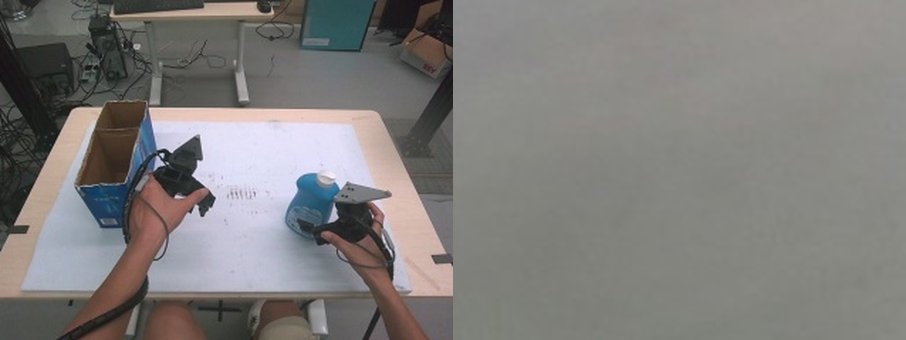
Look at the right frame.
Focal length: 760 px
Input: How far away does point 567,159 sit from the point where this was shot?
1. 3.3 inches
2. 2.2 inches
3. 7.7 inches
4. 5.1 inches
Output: 3. 7.7 inches
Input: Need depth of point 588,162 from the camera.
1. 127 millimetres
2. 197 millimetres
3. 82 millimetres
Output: 2. 197 millimetres
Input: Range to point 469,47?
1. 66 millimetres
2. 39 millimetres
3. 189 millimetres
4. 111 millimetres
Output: 3. 189 millimetres
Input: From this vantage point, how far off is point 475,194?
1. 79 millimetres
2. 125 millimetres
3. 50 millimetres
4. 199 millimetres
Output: 4. 199 millimetres
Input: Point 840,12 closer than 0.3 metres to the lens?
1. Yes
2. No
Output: 1. Yes
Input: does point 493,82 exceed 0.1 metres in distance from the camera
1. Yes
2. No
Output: 1. Yes
